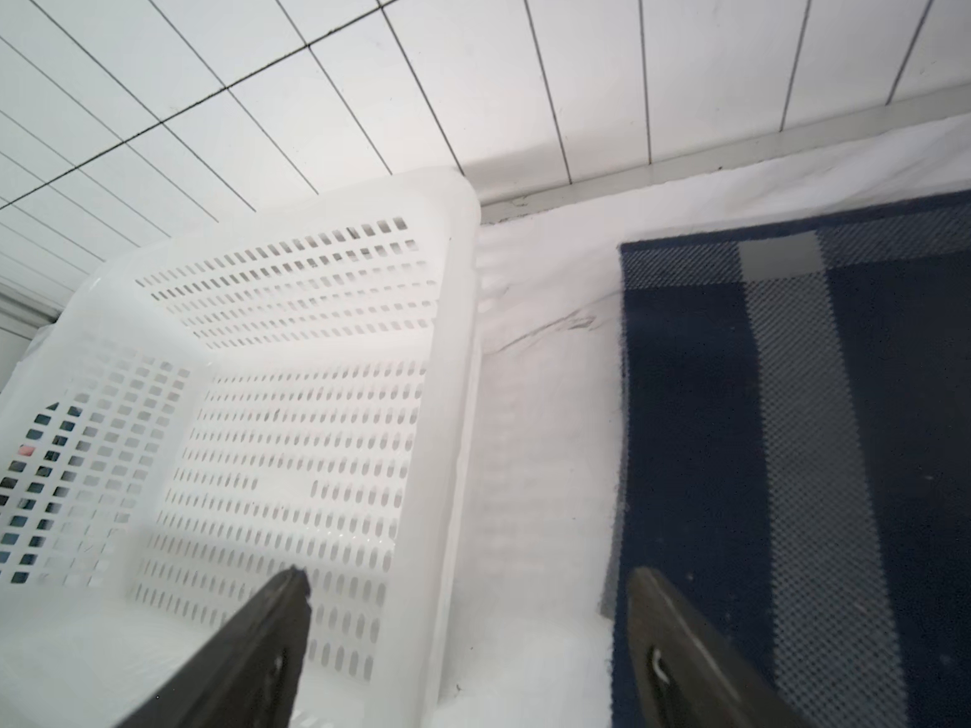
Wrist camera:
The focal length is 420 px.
The lateral shift required before the jaws line up with the navy scarf near (924, 432) is 16.6 centimeters to the right.
